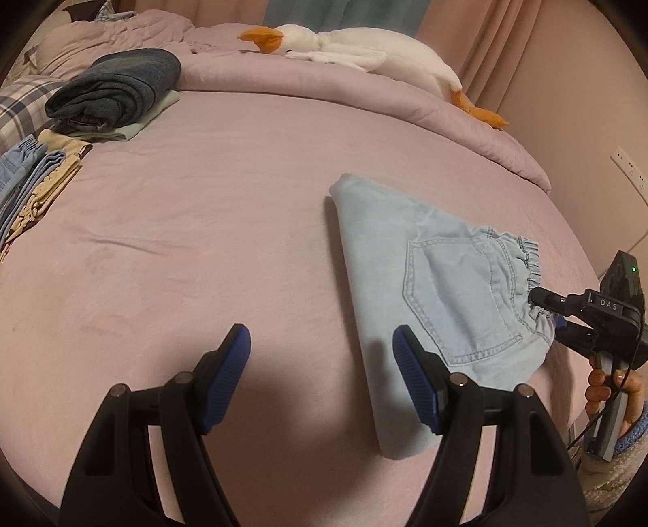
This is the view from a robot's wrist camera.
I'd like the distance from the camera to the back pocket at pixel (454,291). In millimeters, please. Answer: Approx. 158mm
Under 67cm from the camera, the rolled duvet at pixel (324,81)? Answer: Yes
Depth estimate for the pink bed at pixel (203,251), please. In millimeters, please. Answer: Approx. 167mm
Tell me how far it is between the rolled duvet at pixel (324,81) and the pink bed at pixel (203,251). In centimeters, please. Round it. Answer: Approx. 45cm
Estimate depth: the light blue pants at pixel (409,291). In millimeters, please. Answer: Approx. 154mm
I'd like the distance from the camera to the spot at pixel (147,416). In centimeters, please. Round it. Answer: Approx. 5cm
